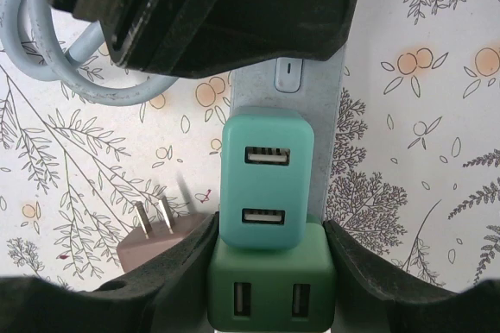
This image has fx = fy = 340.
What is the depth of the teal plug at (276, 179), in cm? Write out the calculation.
True span ≈ 2.5 cm
Opposite edges: (222, 176), (309, 181)
Apparent span = √((309 − 222)² + (181 − 176)²) = 87 px
Depth = focal length × true span / apparent span = 340 × 2.5 / 87 = 9.8 cm
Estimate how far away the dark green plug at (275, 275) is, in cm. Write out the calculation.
True span ≈ 3.8 cm
Opposite edges: (208, 275), (335, 275)
Apparent span = 335 − 208 = 127 px
Depth = focal length × true span / apparent span = 340 × 3.8 / 127 = 10.2 cm
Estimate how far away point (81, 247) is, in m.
0.19
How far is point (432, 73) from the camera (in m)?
0.16
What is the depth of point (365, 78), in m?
0.16
